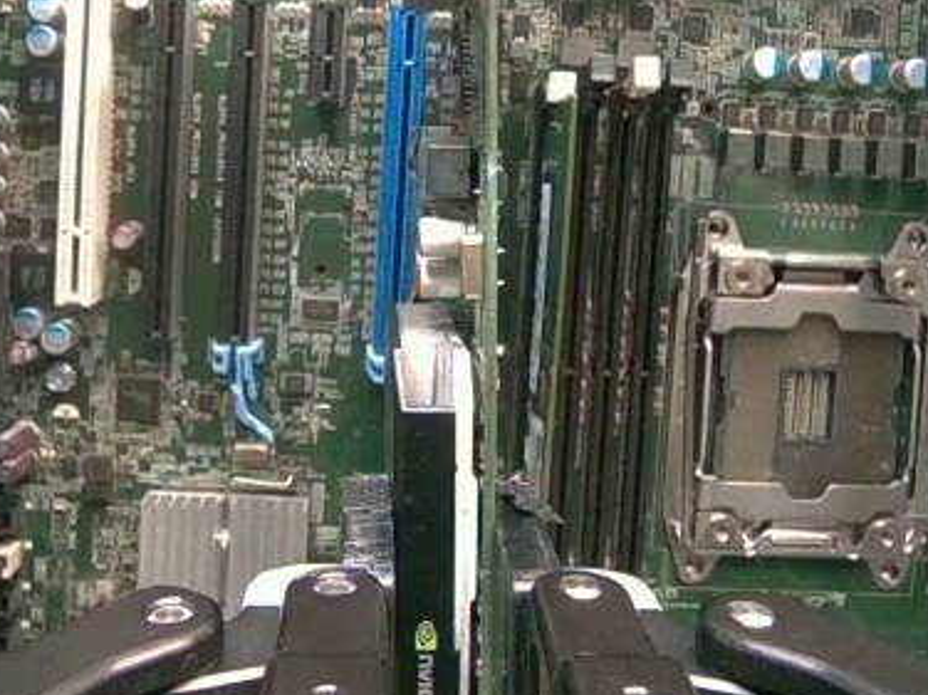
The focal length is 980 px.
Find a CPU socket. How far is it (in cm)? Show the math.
Pixel: (805, 379)
Opposite edges: (797, 557), (813, 254)
Span in the image = √((813 - 797)² + (557 - 254)²) = 303 px
Actual span ≈ 8.4 cm
Depth = focal length × actual span / span in the image = 980 × 8.4 / 303 = 27.2 cm
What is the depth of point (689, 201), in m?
0.265
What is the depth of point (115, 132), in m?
0.258
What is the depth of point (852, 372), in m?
0.266
